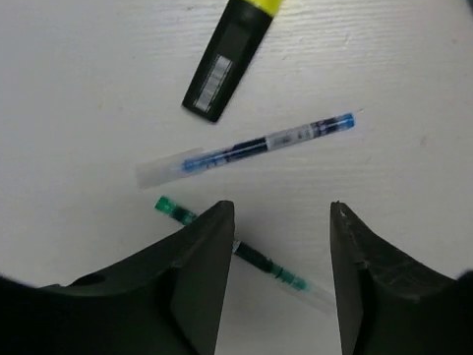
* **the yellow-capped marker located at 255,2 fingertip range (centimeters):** 13.3
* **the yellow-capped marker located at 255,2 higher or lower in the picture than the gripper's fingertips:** higher
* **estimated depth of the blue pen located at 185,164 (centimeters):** 24.6
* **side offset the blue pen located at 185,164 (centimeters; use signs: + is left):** +6.5
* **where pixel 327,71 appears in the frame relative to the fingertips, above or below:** above
